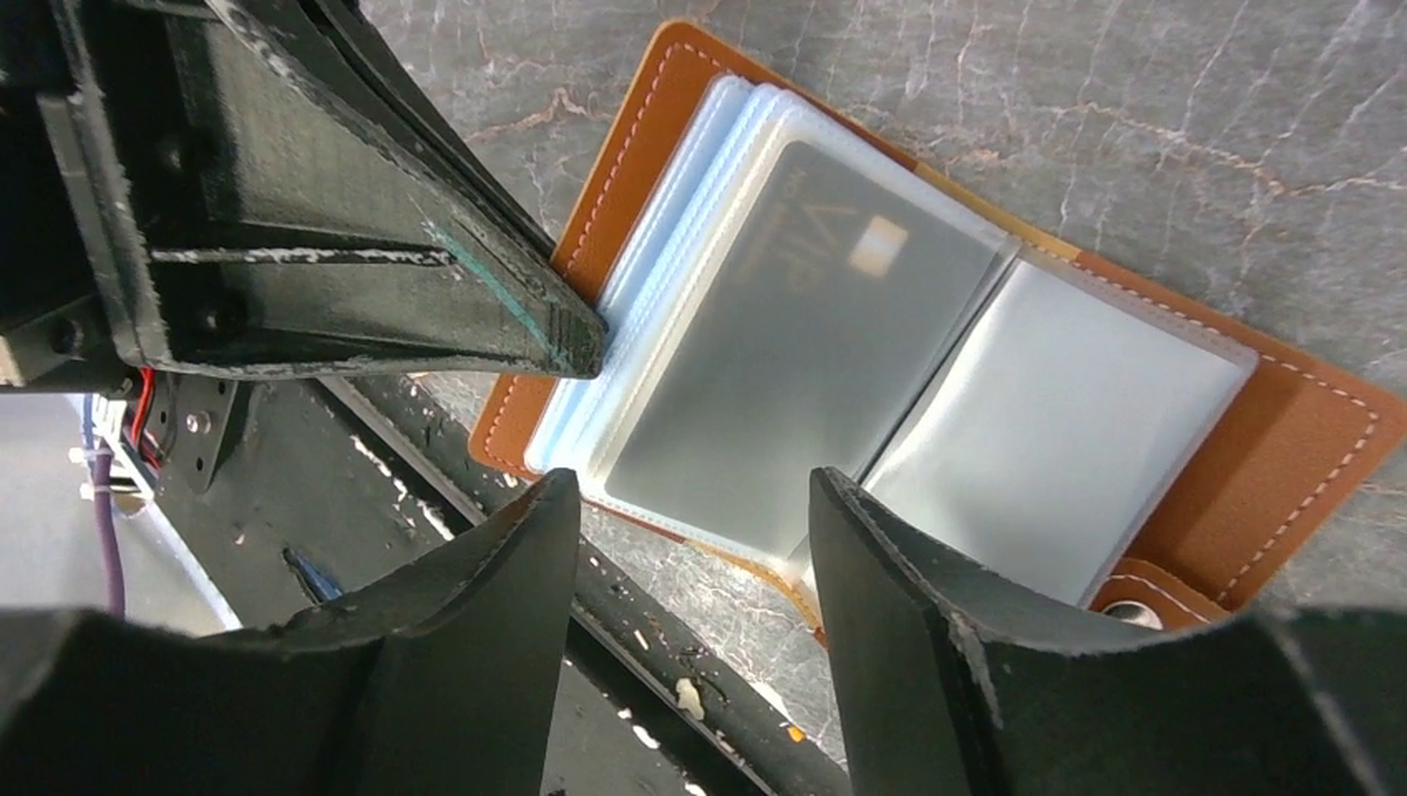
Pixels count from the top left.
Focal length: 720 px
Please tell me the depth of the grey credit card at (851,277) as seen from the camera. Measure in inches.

It's 5.6 in away.

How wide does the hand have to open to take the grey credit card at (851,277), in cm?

Best guess: 4.8 cm.

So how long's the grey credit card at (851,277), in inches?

Somewhere around 3.3 in.

